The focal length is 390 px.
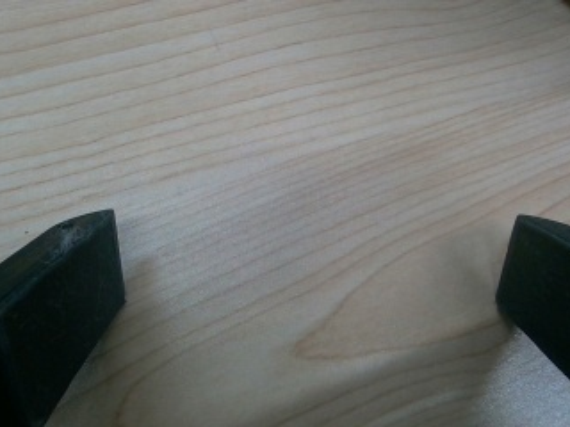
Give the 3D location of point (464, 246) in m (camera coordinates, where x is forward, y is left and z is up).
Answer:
(0.103, -0.047, -0.009)

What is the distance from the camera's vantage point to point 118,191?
108 millimetres

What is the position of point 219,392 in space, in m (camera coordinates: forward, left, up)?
(0.087, 0.015, -0.041)

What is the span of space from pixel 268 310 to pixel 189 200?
0.038m

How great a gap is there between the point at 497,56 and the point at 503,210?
0.197ft

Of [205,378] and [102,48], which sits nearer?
[205,378]

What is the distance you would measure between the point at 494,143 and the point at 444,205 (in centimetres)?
2.8

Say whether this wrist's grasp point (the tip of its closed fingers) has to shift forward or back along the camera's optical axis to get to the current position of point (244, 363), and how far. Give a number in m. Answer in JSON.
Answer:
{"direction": "back", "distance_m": 0.024}

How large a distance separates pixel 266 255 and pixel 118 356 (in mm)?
43

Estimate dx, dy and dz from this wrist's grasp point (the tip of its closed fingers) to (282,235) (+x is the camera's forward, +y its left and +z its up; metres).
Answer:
(-0.010, 0.007, 0.002)

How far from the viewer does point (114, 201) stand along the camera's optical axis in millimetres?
106

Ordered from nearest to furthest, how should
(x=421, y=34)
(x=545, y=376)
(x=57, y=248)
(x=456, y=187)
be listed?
(x=57, y=248), (x=545, y=376), (x=456, y=187), (x=421, y=34)

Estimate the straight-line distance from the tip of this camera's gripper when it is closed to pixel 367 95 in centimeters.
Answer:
5.1

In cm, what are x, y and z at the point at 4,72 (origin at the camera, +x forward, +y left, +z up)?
(12.5, 9.3, 4.7)

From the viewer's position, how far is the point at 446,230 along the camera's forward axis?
0.345 feet

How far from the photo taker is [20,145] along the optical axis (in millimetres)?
114

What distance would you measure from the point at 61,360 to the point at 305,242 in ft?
0.198

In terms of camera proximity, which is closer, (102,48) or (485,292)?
(485,292)

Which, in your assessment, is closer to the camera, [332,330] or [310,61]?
[332,330]

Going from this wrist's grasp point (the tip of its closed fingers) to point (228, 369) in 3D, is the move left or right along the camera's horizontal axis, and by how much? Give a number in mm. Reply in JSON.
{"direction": "left", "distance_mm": 19}

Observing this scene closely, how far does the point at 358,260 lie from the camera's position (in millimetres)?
101

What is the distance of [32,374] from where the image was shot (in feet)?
0.195

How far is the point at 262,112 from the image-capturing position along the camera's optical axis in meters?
0.121

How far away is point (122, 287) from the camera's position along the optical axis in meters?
0.089

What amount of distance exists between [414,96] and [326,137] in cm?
3.3

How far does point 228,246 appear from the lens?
10.2cm

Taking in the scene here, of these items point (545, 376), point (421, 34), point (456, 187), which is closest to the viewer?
point (545, 376)
